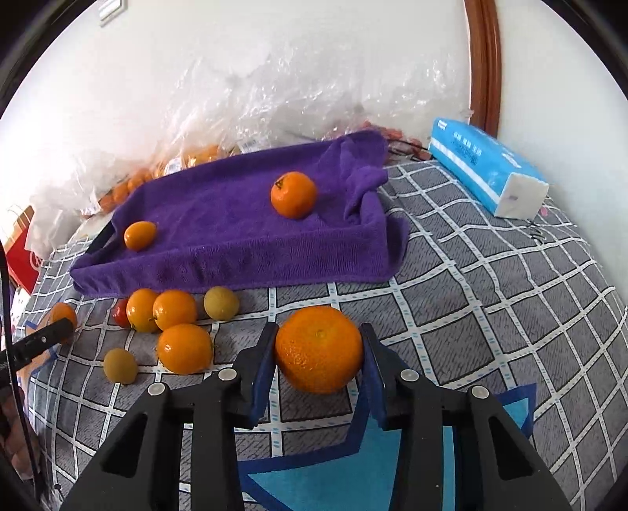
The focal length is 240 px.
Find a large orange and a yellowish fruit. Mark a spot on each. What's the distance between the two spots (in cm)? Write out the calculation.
Large orange: at (319, 343), depth ≈ 9.4 cm
Yellowish fruit: at (221, 304), depth ≈ 14.6 cm
Offset across the image ≈ 6.3 cm
Depth offset = 14.6 - 9.4 = 5.2 cm
Total distance = √(offset across the image² + depth offset²) = √(6.3² + 5.2²) = 8.2 cm
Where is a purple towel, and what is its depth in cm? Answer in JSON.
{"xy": [221, 233], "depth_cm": 21.9}
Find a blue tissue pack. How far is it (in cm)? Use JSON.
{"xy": [509, 187], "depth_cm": 16.5}
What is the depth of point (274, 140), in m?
0.324
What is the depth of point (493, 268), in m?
0.146
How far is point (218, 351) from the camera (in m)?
0.137
